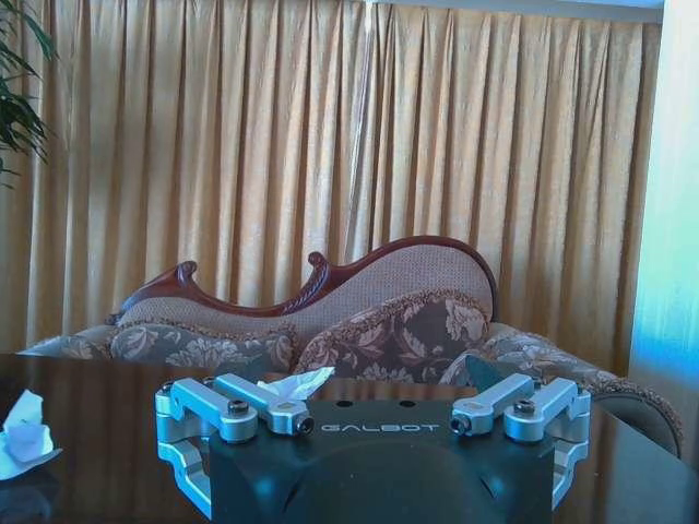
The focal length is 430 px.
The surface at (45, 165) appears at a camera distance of 2.34 meters.
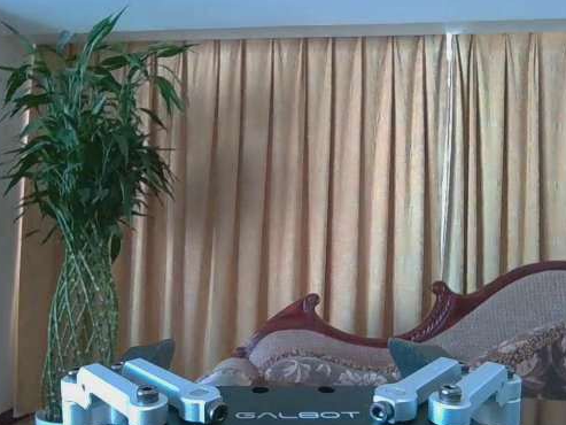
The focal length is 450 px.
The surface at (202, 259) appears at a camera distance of 2.63 meters.
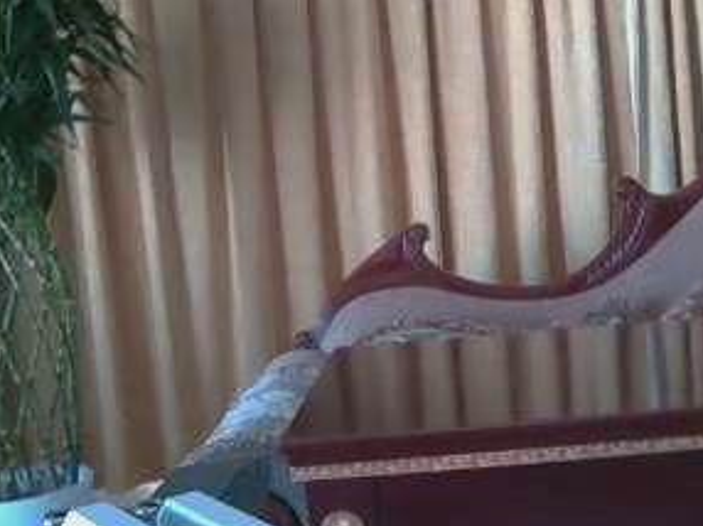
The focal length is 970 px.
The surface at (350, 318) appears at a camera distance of 2.49 meters.
